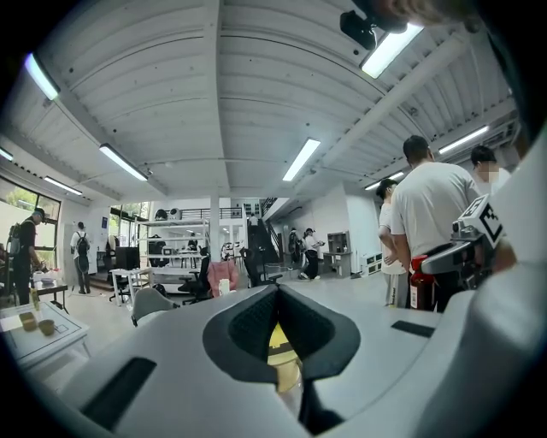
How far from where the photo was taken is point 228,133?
171.6cm

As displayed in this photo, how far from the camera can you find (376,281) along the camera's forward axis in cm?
257.4

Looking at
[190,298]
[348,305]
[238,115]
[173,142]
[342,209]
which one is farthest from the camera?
[342,209]

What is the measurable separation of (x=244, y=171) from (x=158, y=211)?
2.678m

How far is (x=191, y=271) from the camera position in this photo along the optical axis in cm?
249.2

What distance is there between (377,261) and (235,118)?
15.520 feet

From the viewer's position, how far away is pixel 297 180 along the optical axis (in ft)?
11.751

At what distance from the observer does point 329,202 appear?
13.712 ft

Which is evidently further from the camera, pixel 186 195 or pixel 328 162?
pixel 186 195

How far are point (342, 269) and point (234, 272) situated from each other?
9.565ft

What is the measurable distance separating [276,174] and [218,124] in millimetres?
1952

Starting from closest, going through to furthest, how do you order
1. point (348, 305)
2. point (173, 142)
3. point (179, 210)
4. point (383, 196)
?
point (383, 196) < point (173, 142) < point (348, 305) < point (179, 210)

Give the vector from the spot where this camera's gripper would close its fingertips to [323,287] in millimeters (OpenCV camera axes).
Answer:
(1176, 1629, 2783)

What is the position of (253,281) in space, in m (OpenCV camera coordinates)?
(-0.371, 1.018, 2.027)

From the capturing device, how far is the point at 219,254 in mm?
3222

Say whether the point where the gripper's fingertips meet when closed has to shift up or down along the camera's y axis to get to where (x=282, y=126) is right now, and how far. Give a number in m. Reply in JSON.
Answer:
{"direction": "up", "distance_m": 1.462}

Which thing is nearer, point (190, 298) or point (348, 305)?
point (348, 305)

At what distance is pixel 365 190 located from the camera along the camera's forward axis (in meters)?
3.840

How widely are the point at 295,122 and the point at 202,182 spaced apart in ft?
8.933

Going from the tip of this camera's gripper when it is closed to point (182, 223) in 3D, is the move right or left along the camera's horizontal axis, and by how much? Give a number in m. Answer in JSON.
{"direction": "left", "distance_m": 2.479}

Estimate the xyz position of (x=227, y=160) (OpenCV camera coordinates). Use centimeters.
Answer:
(-82.1, -102.5, 203.2)

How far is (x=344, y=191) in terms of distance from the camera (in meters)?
3.585

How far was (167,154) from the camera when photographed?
1.845m

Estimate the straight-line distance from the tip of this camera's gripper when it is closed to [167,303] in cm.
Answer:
169.4

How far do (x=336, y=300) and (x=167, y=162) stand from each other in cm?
398.5

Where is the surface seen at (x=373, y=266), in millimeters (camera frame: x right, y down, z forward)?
(2833, 1341, 3099)

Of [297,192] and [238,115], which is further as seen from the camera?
[297,192]
